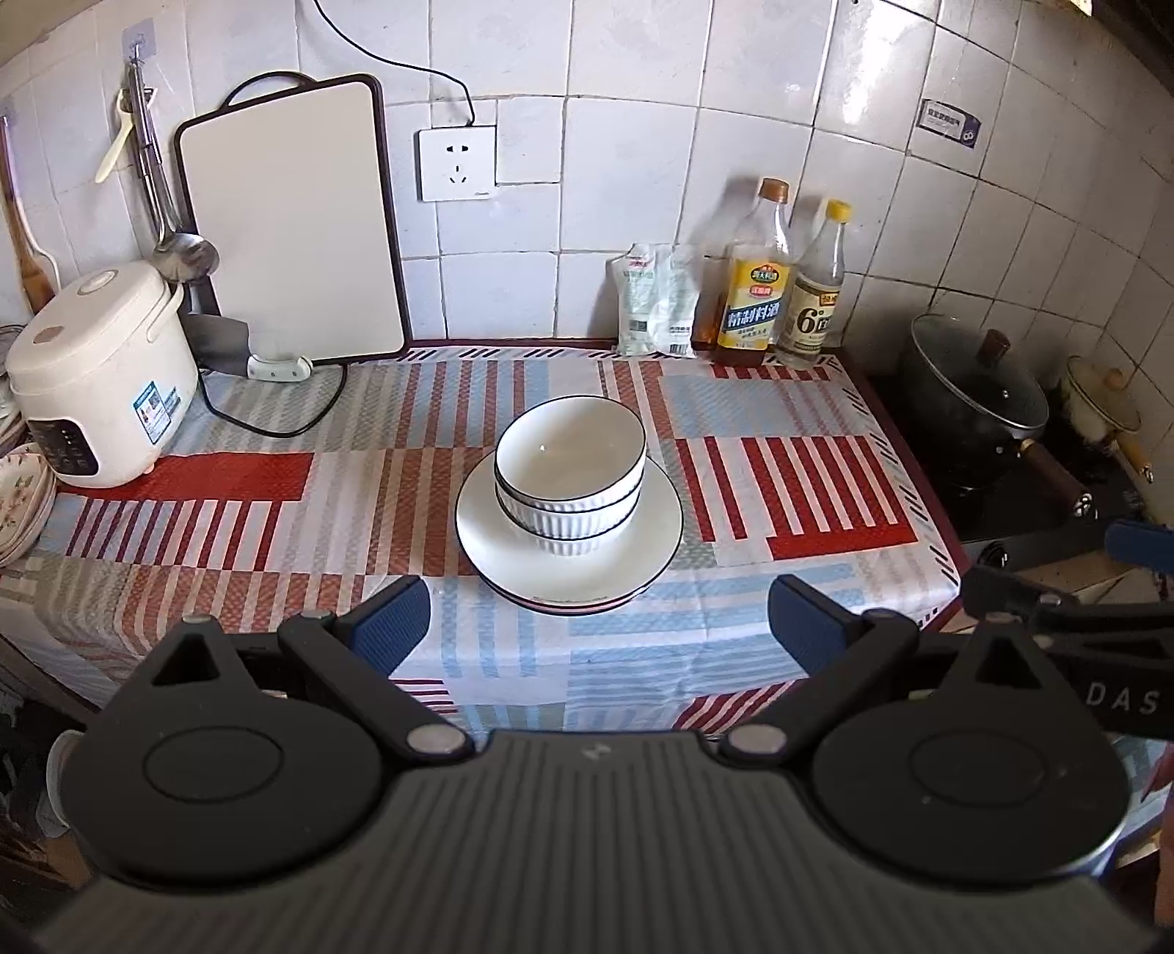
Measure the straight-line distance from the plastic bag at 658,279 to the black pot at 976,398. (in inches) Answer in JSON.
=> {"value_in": 17.4}
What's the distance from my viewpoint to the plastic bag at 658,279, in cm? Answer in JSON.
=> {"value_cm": 67.1}
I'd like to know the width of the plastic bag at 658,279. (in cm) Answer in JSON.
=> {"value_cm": 10.3}
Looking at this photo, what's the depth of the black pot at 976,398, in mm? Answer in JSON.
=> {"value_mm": 577}
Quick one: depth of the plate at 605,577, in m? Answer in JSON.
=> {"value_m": 0.434}
